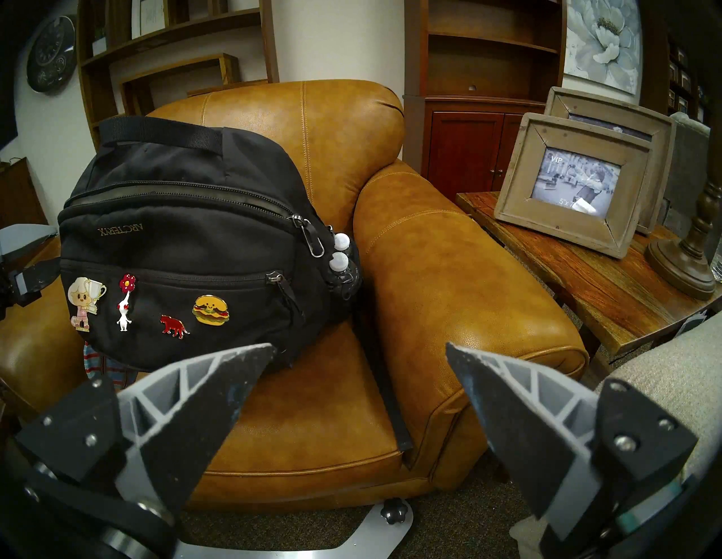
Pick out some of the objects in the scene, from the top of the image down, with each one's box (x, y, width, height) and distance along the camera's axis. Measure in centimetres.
wooden bookshelf: [404, 0, 163, 201], 151.1 cm
brown leather armchair: [0, 80, 588, 431], 37.4 cm
wooden picture frame: [494, 113, 157, 145], 59.7 cm

